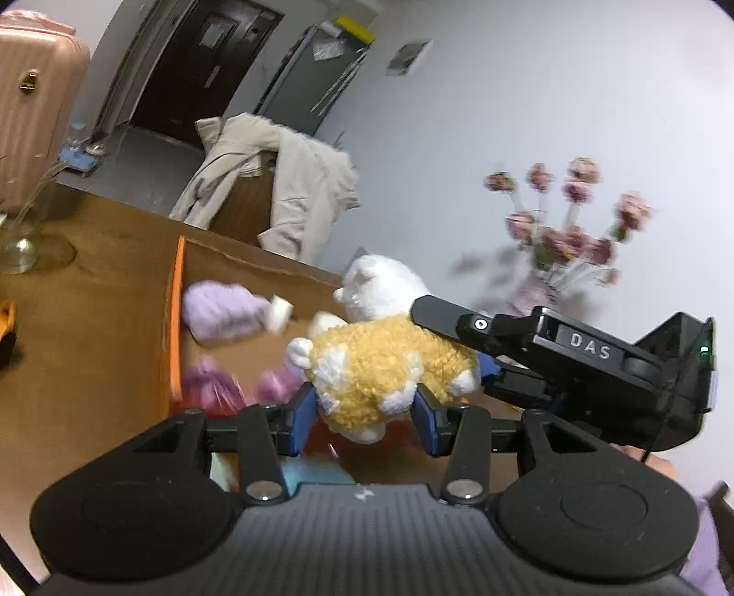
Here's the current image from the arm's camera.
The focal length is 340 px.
Depth-wise, of the plush lamb at pixel (x=380, y=372) and the brown cardboard box at pixel (x=257, y=347), the nearer is the plush lamb.
The image puts point (x=238, y=50) at a depth of 3.18 metres.
In camera coordinates, point (x=545, y=338) has a depth of 0.13 metres.
Looking through the camera, point (x=403, y=173) is about 1.57 metres away.
